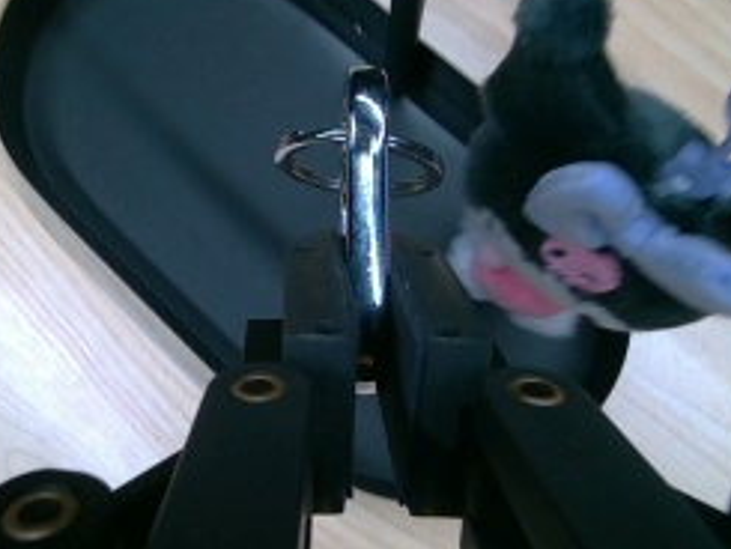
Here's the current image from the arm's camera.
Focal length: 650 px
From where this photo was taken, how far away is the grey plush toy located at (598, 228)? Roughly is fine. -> Roughly 6 inches
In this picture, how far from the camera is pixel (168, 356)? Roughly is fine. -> Roughly 11 inches
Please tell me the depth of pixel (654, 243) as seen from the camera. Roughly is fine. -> Roughly 6 inches
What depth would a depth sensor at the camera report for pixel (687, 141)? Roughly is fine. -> Roughly 6 inches
